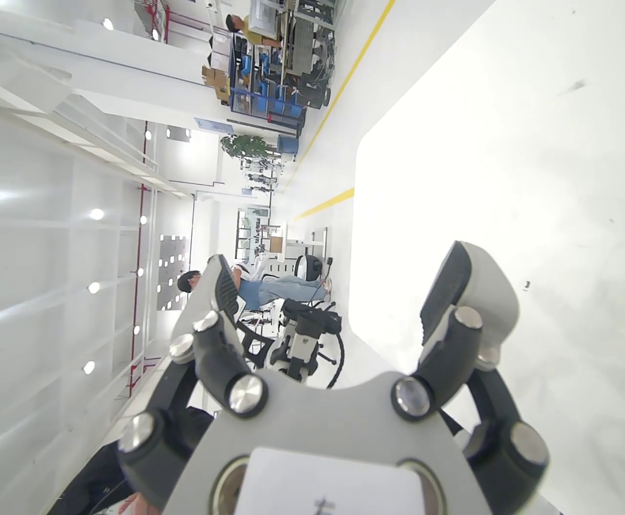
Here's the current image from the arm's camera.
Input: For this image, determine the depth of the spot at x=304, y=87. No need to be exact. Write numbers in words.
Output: three hundred thirty-four centimetres
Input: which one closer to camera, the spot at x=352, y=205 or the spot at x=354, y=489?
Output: the spot at x=354, y=489
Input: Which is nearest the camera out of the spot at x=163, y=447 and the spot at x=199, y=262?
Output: the spot at x=163, y=447
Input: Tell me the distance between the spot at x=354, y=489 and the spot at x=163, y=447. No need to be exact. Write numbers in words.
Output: five centimetres
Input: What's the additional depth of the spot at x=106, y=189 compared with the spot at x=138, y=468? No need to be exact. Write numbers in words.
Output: four hundred seventy-five centimetres
